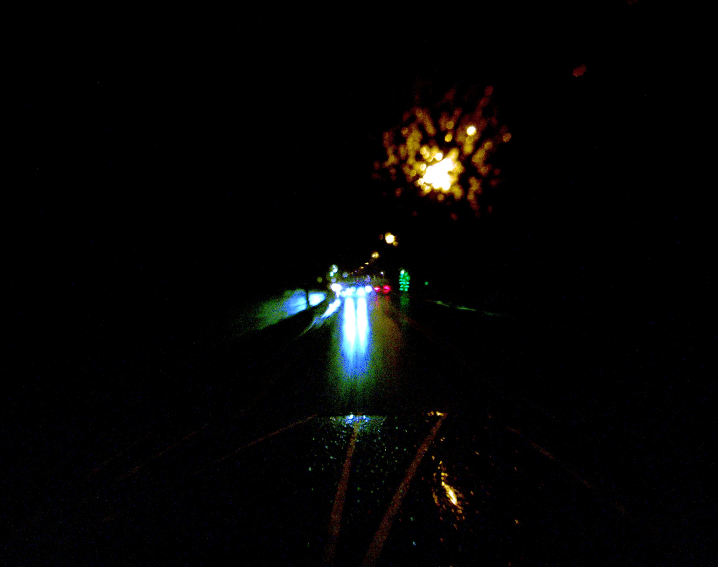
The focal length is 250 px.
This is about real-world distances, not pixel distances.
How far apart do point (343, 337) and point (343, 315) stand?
19.5 feet

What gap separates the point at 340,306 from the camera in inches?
747

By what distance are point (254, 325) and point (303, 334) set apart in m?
1.56

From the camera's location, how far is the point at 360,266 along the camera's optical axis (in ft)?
166

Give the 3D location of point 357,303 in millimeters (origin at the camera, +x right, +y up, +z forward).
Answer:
(-396, -2060, 29857)

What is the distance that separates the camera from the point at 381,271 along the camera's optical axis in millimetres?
56240

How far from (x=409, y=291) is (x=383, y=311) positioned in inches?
768

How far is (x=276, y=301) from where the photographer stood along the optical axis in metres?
9.59

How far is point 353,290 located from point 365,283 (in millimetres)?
27651

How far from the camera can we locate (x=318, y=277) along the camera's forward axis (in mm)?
20745

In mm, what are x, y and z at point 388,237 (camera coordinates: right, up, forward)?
(2059, 3562, 18306)

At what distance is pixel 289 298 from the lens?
11549 millimetres

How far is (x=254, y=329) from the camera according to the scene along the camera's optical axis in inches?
290

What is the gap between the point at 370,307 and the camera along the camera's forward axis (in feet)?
57.3

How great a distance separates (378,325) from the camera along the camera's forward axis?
32.2 ft

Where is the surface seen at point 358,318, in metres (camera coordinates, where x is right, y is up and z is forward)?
(-0.08, -1.55, 12.18)
